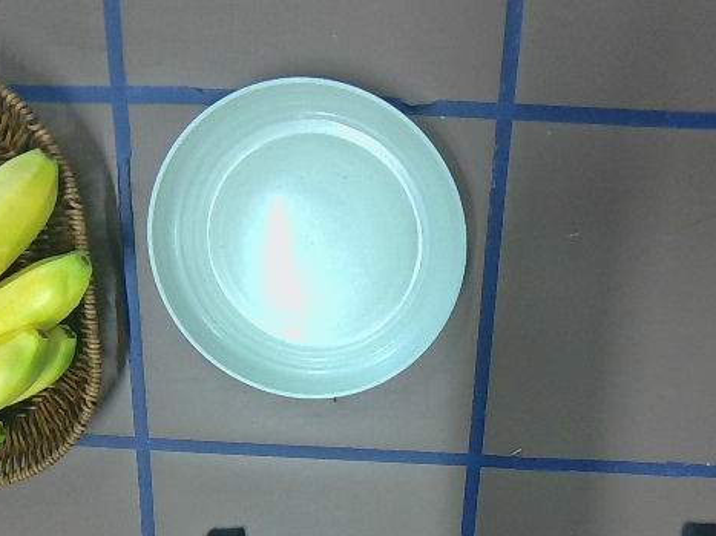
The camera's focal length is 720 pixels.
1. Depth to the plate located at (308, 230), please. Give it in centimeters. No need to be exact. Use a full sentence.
The distance from the camera to the plate located at (308, 230) is 46 centimetres.
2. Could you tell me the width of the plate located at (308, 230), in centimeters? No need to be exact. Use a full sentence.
The real width of the plate located at (308, 230) is roughly 20 centimetres.
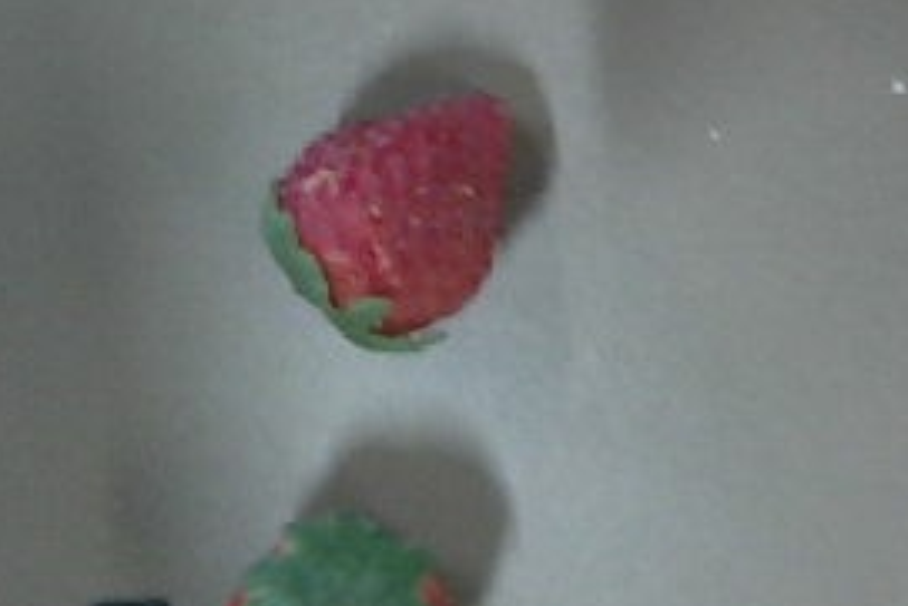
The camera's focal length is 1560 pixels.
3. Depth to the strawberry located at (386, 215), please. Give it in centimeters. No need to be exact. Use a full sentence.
The distance from the camera to the strawberry located at (386, 215) is 19 centimetres.
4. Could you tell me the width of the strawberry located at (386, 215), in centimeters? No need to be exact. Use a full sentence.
The real width of the strawberry located at (386, 215) is roughly 4 centimetres.
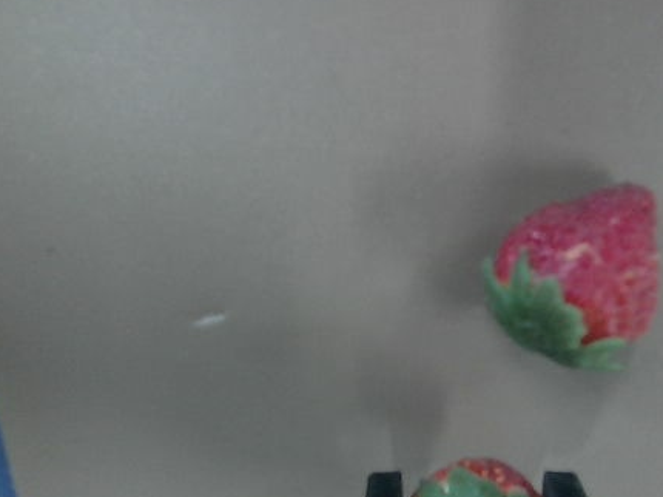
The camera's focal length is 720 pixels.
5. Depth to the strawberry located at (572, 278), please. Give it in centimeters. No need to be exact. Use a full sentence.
The distance from the camera to the strawberry located at (572, 278) is 12 centimetres.
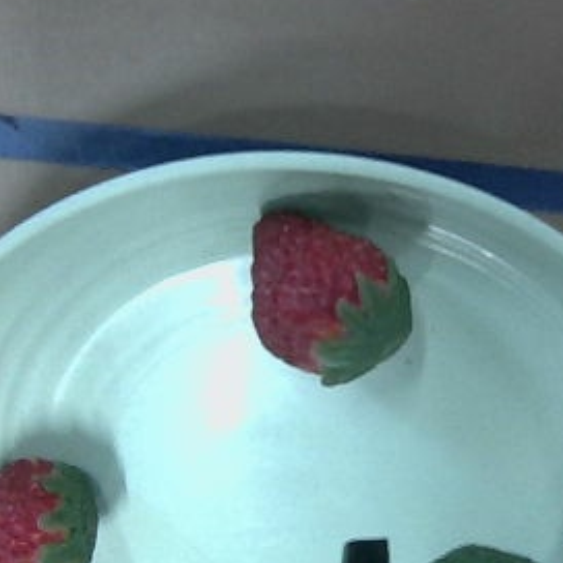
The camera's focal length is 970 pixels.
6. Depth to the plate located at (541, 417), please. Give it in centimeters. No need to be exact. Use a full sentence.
The distance from the camera to the plate located at (541, 417) is 23 centimetres.
